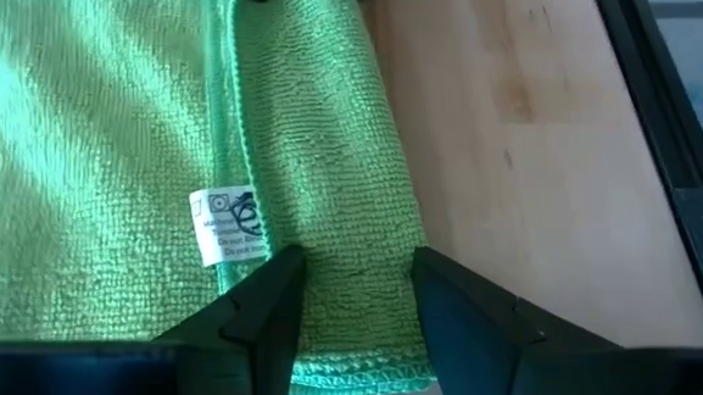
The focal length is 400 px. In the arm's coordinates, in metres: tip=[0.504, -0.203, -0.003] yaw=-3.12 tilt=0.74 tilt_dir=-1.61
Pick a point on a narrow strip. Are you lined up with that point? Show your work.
Narrow strip: at (321, 168)
Spot straight below the gripper: (366, 266)
Gap right in the picture: about -0.012 m
Gap up in the picture: about 0.026 m
Picture right, in the arm's axes = (cos(yaw), sin(yaw)) = (cos(-3.12), sin(-3.12)) = (-1.000, -0.022)
Picture up, in the arm's axes = (-sin(yaw), cos(yaw)) = (0.022, -1.000)
Move = gap right * picture right + gap up * picture up = -0.012 * (-1.000, -0.022) + 0.026 * (0.022, -1.000) = (0.013, -0.026) m
Target = tip + move = (0.504, -0.203) + (0.013, -0.026) = (0.517, -0.229) m
Distance to move = sqrt(0.013^2 + (-0.026)^2) = 0.029 m
Lined up (within 0.02 m)? 0.029 >= 0.02, so no
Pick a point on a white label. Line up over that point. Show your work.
White label: at (229, 226)
Spot straight below the gripper: (366, 266)
Gap right in the picture: about -0.038 m
Gap up in the picture: about 0.011 m
Picture right, in the arm's axes = (cos(yaw), sin(yaw)) = (cos(-3.12), sin(-3.12)) = (-1.000, -0.022)
Picture up, in the arm's axes = (-sin(yaw), cos(yaw)) = (0.022, -1.000)
Move = gap right * picture right + gap up * picture up = -0.038 * (-1.000, -0.022) + 0.011 * (0.022, -1.000) = (0.038, -0.010) m
Target = tip + move = (0.504, -0.203) + (0.038, -0.010) = (0.542, -0.213) m
Distance to move = sqrt(0.038^2 + (-0.010)^2) = 0.039 m
Lined up before moving (within 0.02 m)? 0.039 >= 0.02, so no
